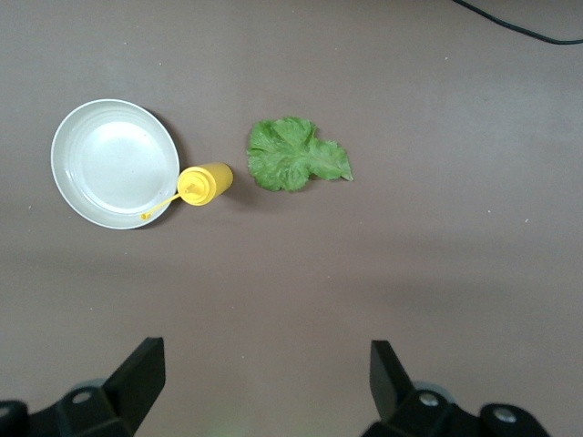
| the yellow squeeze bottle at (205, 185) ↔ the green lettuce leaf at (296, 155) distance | 17.5 cm |
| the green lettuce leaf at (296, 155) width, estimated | 14.5 cm |
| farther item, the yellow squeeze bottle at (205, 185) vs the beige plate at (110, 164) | the beige plate |
